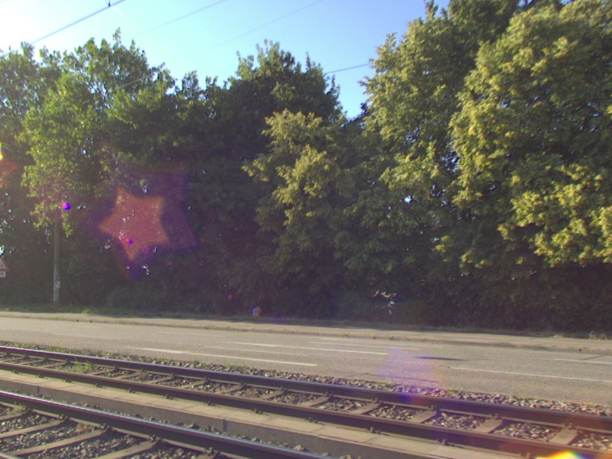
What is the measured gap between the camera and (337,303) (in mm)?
25301

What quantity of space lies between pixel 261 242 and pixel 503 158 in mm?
11012

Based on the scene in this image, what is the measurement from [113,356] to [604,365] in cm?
1041

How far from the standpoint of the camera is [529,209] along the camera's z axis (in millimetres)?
19590

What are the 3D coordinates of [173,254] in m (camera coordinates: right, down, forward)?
(-6.07, 1.09, 27.92)

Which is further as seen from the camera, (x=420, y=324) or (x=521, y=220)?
(x=420, y=324)

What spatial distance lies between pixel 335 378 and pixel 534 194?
12.9m

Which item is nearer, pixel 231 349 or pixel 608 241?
pixel 231 349

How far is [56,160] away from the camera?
31462 millimetres

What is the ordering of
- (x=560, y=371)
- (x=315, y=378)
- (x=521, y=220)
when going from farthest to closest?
(x=521, y=220) → (x=560, y=371) → (x=315, y=378)

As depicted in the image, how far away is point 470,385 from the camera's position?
9.96 m

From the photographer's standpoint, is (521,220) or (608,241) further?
(608,241)

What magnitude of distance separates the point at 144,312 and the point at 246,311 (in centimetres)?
620

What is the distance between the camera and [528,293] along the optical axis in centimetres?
2056

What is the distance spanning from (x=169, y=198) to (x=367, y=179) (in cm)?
920

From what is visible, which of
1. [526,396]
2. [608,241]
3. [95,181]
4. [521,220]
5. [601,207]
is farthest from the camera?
[95,181]

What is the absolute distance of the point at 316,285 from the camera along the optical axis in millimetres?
25161

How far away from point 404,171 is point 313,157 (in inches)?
132

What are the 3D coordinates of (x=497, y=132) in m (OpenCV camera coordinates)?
(5.73, -2.87, 20.73)

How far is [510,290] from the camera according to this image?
20.9 meters

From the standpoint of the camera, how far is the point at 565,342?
1926 cm

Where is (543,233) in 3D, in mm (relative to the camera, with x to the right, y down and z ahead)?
(7084, 160, 20576)

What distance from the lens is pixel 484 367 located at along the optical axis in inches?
507
